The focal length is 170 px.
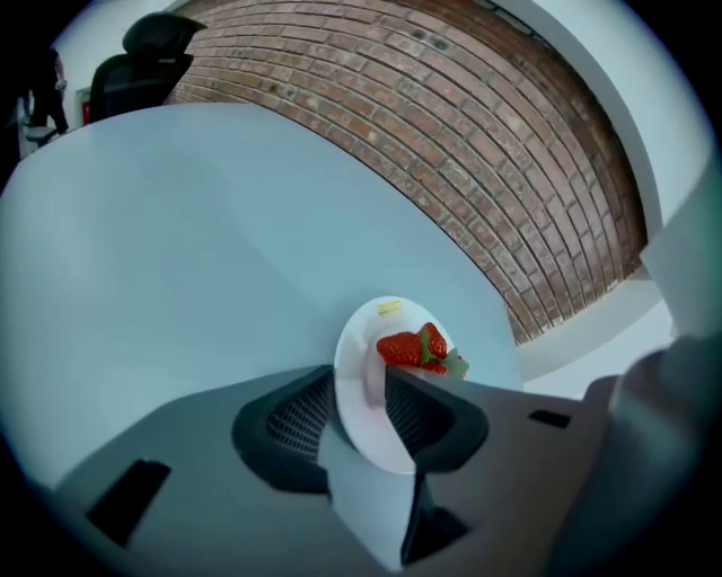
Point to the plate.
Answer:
(363, 358)

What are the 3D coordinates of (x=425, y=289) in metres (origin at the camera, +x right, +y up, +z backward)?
(0.096, -0.003, -0.246)

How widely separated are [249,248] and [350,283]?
0.328 feet

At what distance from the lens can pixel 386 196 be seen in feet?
1.269

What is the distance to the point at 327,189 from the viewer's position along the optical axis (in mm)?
255

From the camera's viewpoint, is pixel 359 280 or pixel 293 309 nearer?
pixel 293 309

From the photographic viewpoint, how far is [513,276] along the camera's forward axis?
486mm

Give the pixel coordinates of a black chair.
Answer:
(141, 69)

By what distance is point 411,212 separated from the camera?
0.418 m

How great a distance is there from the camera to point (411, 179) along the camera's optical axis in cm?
44.9

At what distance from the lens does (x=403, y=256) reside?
0.262m

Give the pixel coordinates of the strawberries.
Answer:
(414, 347)

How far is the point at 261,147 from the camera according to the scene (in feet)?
0.762

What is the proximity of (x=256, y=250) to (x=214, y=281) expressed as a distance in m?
0.045

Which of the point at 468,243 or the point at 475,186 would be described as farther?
the point at 468,243

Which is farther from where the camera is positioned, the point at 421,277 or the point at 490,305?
the point at 490,305

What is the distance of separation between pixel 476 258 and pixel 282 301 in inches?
23.68

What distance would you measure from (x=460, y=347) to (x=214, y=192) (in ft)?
1.203

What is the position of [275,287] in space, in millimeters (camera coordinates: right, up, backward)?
(-69, 0, -127)

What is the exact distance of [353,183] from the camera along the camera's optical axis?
1.080 ft
